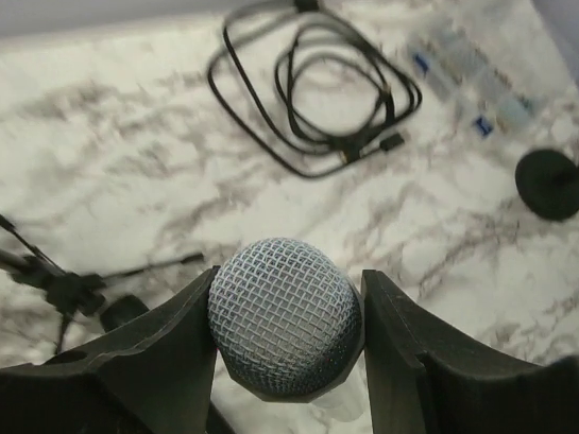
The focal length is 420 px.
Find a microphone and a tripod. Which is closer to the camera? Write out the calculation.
Microphone: at (285, 312), depth ≈ 12.0 cm
Tripod: at (72, 292), depth ≈ 34.1 cm
Comparison: 12.0 < 34.1
Closer: microphone
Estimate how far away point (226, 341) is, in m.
0.121
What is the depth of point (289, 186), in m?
0.493
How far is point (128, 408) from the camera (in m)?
0.066
